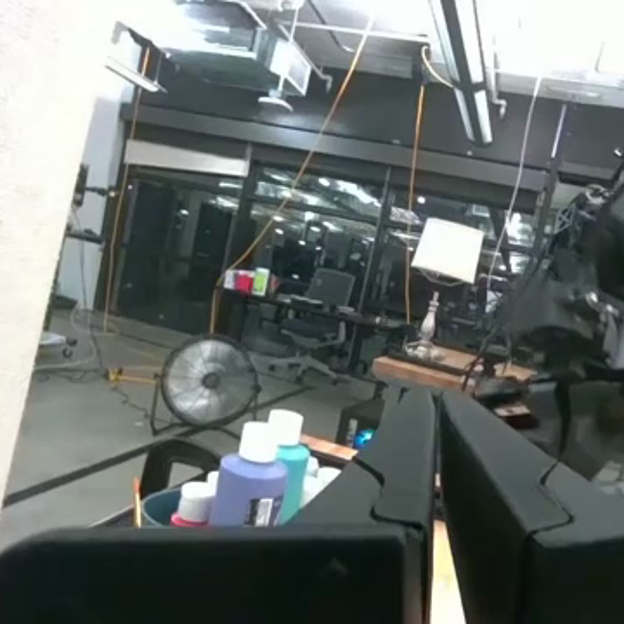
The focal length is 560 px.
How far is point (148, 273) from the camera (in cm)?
477.6
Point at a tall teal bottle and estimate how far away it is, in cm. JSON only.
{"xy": [285, 422], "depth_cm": 45.4}
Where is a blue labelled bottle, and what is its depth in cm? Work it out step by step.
Position in the image: (250, 470)
Endpoints: (219, 470), (287, 484)
Apparent size = sqrt((287 - 219)^2 + (484 - 470)^2) = 69 px
Physical size: about 5.0 cm
Depth = focal length * physical size / apparent size = 560 * 5.0 / 69 = 40.6 cm
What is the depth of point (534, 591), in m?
0.059
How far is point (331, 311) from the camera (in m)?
4.523
